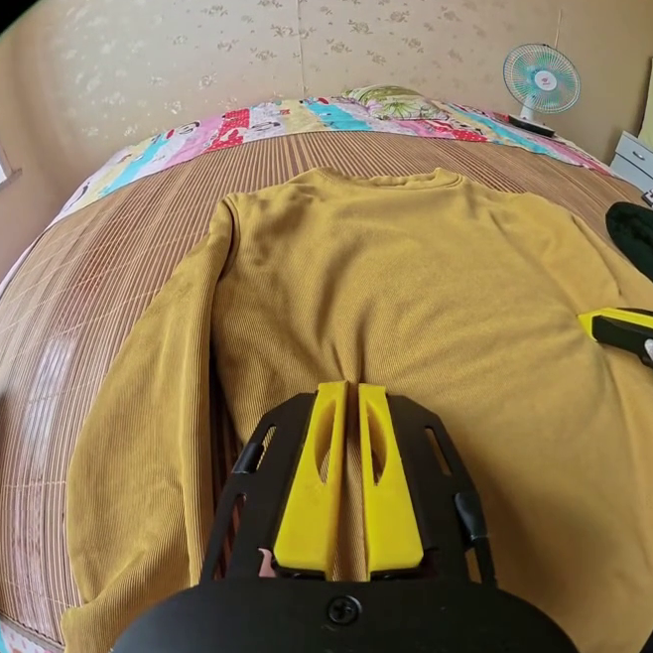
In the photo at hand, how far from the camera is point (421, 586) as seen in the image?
0.038m

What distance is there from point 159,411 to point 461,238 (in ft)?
1.195

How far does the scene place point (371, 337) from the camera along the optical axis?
0.756ft

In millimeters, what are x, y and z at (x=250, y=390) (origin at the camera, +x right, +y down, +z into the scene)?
(-54, 43, 191)

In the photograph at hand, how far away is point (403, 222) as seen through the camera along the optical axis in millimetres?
339

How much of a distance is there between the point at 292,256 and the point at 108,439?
24.1 centimetres

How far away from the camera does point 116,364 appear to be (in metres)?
0.219

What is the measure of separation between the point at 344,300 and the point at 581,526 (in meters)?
0.269

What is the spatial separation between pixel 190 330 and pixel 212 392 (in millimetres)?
49

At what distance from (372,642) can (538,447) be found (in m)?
0.193

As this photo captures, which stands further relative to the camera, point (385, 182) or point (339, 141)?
point (339, 141)

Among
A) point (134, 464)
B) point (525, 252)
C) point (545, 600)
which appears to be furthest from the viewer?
point (525, 252)

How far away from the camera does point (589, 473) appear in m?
0.131

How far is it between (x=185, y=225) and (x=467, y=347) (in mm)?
432

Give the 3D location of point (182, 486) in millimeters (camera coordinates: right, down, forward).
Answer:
(-101, 101, 156)

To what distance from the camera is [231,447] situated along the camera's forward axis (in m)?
0.178

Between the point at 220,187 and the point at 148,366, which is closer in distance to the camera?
the point at 148,366

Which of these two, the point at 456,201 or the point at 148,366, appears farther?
the point at 456,201

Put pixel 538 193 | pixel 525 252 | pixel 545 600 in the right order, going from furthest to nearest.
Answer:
pixel 538 193, pixel 525 252, pixel 545 600

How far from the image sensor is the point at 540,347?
0.681 ft

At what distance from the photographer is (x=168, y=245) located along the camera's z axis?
0.382 m

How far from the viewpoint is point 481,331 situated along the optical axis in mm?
223

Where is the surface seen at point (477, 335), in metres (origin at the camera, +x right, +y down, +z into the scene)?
(0.129, 0.004, 0.221)
